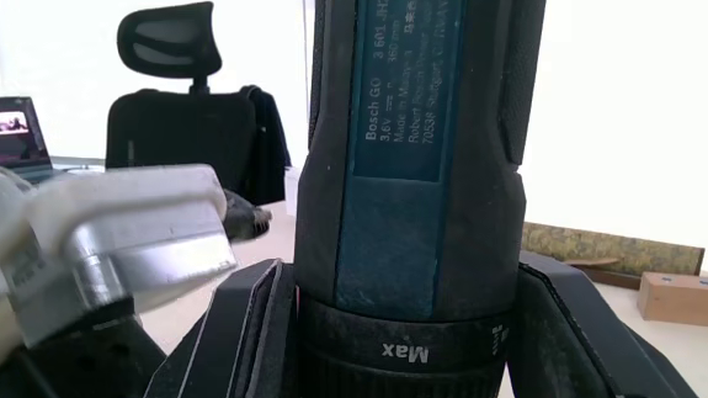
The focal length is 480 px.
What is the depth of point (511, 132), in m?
0.07
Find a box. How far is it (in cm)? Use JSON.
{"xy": [670, 298], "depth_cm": 40.5}
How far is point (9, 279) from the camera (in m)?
0.09
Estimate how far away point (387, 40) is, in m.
0.07
